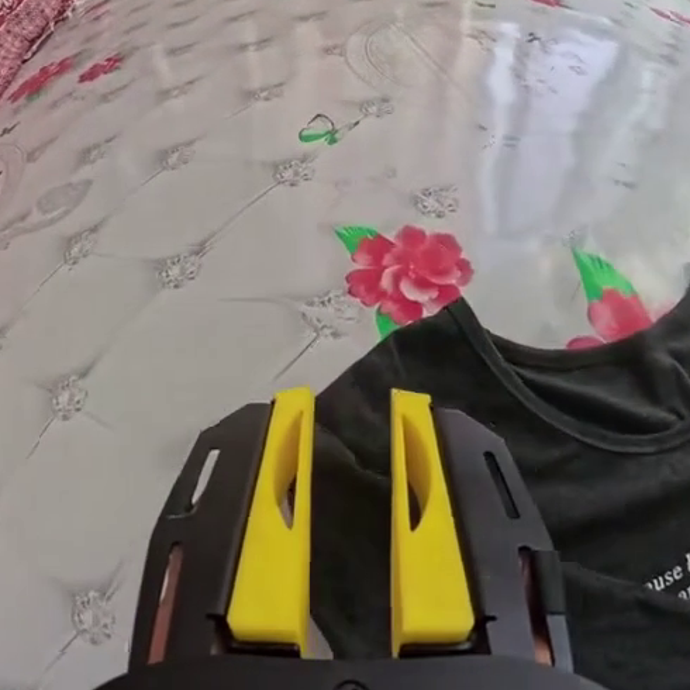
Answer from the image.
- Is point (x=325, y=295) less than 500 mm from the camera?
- Yes.
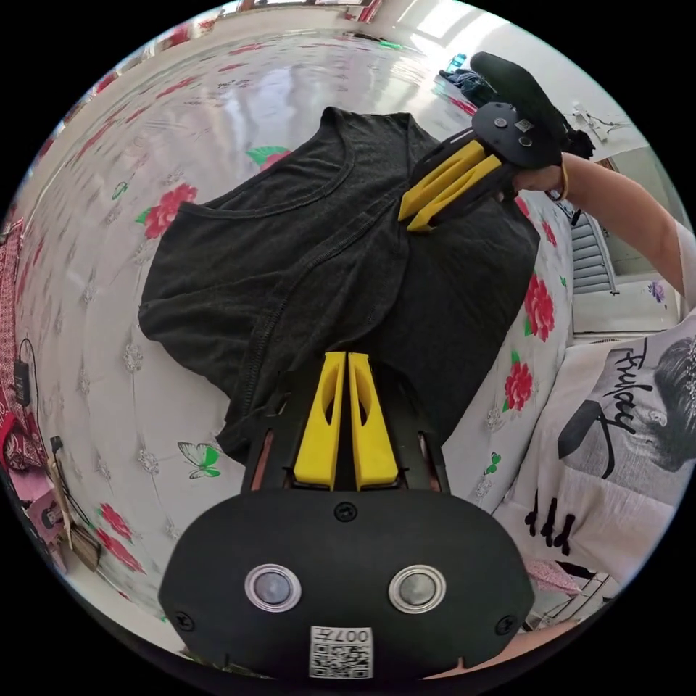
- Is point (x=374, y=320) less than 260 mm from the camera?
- Yes.
